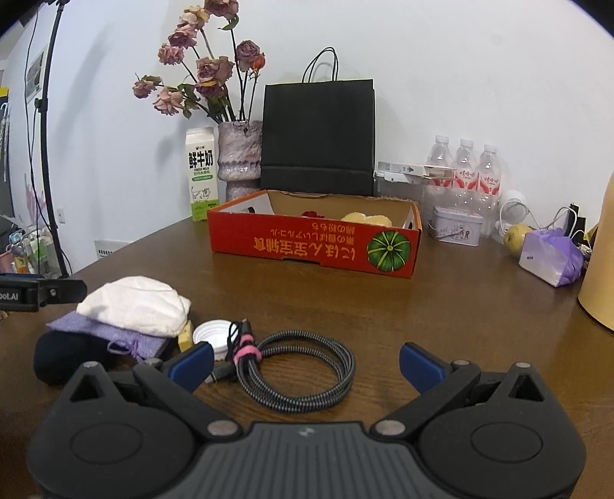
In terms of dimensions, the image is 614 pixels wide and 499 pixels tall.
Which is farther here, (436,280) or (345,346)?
(436,280)

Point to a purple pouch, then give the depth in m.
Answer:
[553, 259], 0.352 m

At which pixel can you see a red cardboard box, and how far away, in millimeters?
[315, 245], 400 millimeters

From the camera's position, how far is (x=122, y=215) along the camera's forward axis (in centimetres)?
97.2

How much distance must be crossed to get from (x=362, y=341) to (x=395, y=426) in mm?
208

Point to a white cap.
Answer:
(213, 338)

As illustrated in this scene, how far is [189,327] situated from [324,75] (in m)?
0.666

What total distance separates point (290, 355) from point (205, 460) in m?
0.200

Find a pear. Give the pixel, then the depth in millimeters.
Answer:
[515,238], 447 millimeters

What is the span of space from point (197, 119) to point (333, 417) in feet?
2.832

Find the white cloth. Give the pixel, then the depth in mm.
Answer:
[134,303], 229 mm

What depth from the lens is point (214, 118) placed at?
59.4 centimetres

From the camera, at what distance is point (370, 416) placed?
0.181 meters

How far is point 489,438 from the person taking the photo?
0.147 feet

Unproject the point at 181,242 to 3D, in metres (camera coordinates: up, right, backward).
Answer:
(0.067, -0.247, -0.520)

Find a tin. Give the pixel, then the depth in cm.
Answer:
[454, 227], 52.0 cm

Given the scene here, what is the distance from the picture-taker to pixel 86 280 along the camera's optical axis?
36.6cm

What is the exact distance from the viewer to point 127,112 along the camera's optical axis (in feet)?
2.537

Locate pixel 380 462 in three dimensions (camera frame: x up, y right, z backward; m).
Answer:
(-0.035, 0.014, -0.045)

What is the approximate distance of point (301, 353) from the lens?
0.796 ft

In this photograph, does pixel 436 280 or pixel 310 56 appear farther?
pixel 310 56

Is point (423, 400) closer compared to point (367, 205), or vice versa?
point (423, 400)

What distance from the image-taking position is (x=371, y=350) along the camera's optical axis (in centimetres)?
24.7
